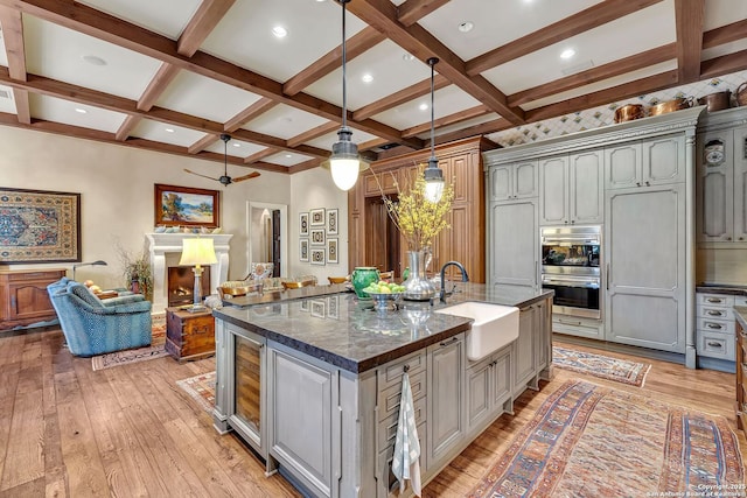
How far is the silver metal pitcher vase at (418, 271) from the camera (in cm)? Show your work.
Edge pixels: (420, 249), (420, 300)
Real size ≈ 37.5 cm
Size in the image = 300 − 249 = 51 px
Focal length ≈ 340 px
Distance = focal length × real size / size in the image = 340 × 37.5 / 51 = 250.0 cm
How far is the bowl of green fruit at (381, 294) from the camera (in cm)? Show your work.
Edge pixels: (362, 290), (404, 290)
Real size ≈ 27.8 cm
Size in the image = 404 − 362 = 42 px
Distance = focal length × real size / size in the image = 340 × 27.8 / 42 = 225.0 cm
